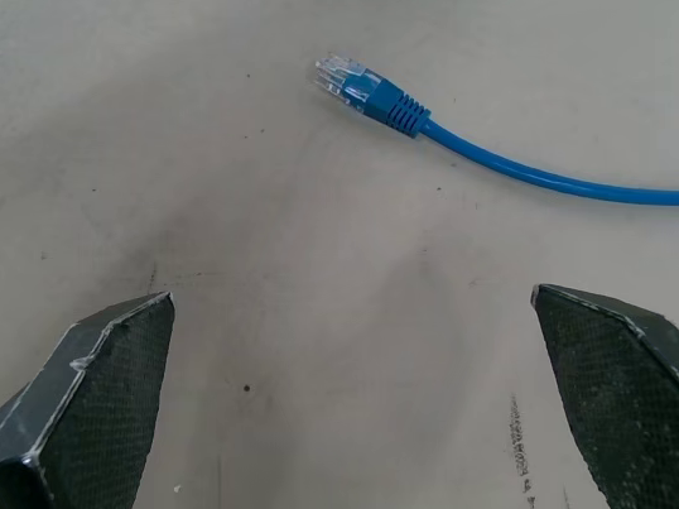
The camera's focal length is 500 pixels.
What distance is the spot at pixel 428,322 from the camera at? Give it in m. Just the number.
0.139
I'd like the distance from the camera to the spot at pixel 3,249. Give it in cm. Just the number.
12.8
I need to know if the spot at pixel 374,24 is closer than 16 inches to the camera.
yep
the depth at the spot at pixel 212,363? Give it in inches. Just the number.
4.8
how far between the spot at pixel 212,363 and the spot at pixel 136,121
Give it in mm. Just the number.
87
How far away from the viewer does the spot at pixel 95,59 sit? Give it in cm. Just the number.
17.1
